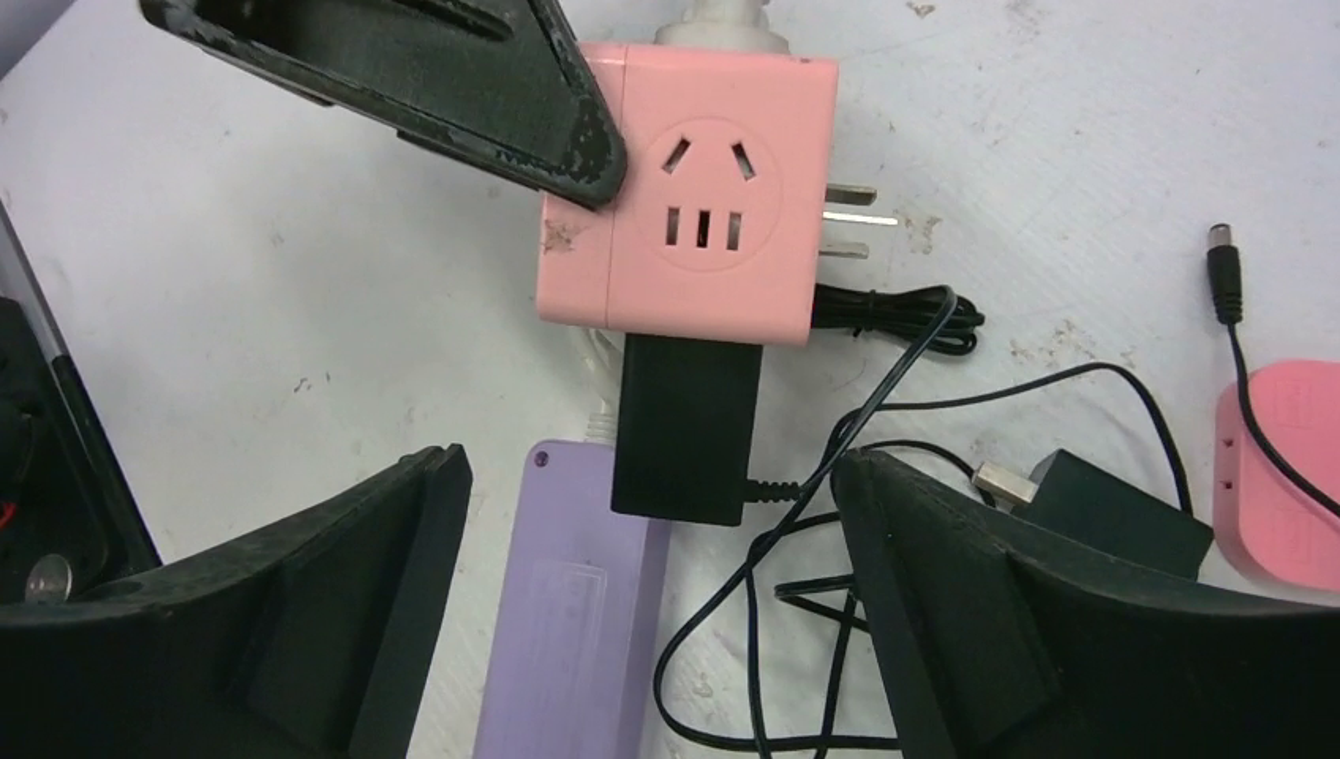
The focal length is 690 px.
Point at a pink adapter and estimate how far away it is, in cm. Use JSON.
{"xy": [686, 261], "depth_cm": 14.3}
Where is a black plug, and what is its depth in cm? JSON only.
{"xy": [1072, 497], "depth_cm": 19.3}
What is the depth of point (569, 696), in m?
0.230
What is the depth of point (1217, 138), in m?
0.232
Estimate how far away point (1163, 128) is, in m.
0.238
